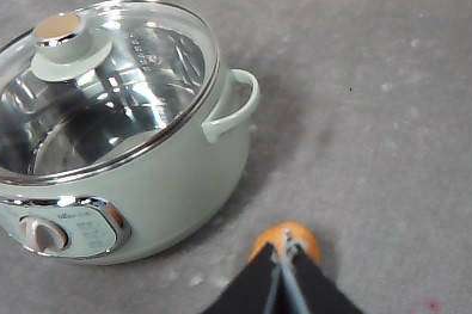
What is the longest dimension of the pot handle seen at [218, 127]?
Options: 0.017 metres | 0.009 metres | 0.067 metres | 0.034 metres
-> 0.067 metres
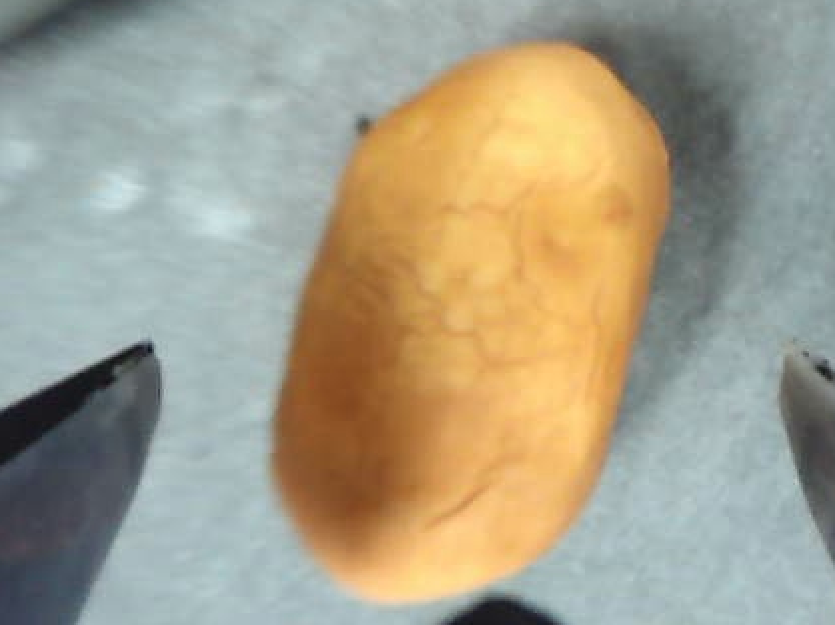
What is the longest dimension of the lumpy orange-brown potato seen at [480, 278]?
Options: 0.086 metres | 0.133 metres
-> 0.086 metres
